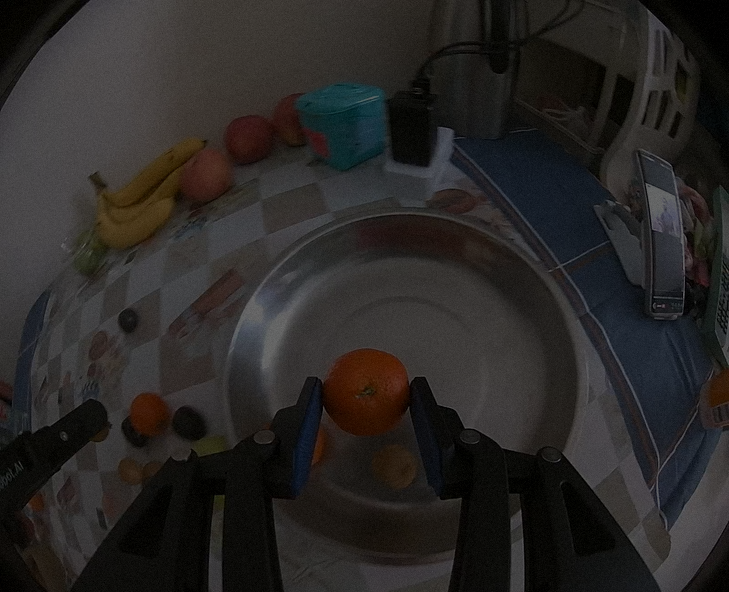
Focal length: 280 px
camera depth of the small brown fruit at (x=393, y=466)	13.5 centimetres
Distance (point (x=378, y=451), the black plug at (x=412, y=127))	24.0 centimetres
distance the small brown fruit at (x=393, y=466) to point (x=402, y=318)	10.1 centimetres
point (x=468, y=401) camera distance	16.4 centimetres
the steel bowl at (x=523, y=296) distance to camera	17.5 centimetres
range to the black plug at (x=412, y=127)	19.3 centimetres
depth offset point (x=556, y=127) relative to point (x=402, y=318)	11.4 centimetres
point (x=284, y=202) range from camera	27.0 centimetres
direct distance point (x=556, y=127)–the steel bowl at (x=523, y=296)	40.0 centimetres
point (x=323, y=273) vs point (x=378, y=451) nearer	point (x=378, y=451)
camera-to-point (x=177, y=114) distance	27.6 centimetres
